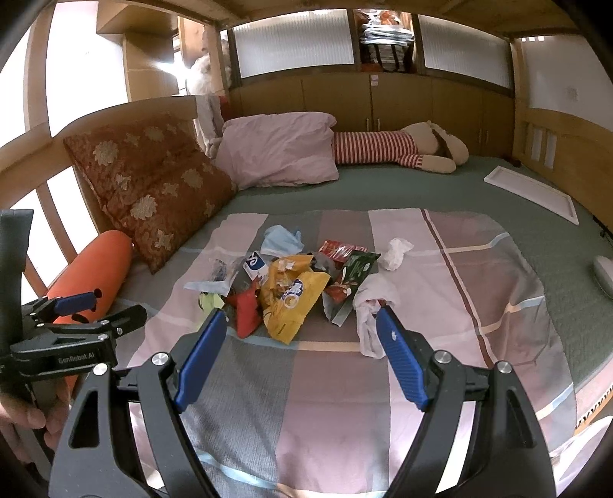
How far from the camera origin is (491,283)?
1.098ft

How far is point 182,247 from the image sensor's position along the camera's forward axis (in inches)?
22.39

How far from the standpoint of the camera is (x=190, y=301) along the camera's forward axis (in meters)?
0.403

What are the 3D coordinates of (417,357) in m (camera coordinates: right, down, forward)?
(0.043, 0.041, 0.075)

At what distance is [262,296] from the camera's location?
1.126 feet

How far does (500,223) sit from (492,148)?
1058 mm

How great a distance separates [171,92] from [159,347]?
9.486 feet

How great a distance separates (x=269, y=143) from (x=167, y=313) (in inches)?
29.34

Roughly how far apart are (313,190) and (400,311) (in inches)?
21.44

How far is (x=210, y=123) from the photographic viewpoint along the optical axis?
1.027 metres

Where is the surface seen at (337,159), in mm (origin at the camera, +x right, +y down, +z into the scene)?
(146, -386, 960)

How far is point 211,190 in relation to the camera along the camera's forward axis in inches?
26.36

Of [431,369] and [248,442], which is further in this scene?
[248,442]

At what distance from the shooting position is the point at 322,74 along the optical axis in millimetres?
1061

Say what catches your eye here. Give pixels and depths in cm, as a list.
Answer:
- yellow bag [295,295]: 28.6 cm

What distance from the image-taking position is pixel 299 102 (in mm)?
1166

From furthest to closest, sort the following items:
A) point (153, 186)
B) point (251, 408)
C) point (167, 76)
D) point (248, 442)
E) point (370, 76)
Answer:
point (167, 76)
point (370, 76)
point (153, 186)
point (251, 408)
point (248, 442)

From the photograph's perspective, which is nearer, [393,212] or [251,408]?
[251,408]
